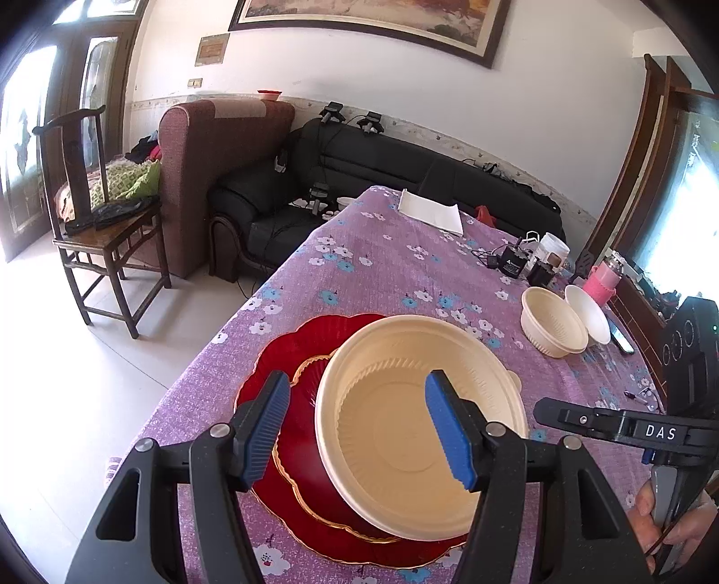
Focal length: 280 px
(1) Depth reading at the point at (x=170, y=402)?
Solution: 0.170 metres
(2) Depth reading at the point at (x=358, y=342)?
Solution: 0.163 metres
(3) Depth reading at the point at (x=165, y=289)?
Solution: 1.216 metres
(4) Depth reading at the point at (x=425, y=368)?
Solution: 0.205 metres
(5) Depth reading at the point at (x=383, y=256)?
Solution: 0.429 metres
(6) Depth reading at the point at (x=561, y=436)?
Solution: 0.240 metres
(7) Tell me the distance from the viewpoint to the point at (x=435, y=84).
Solution: 1.286 metres
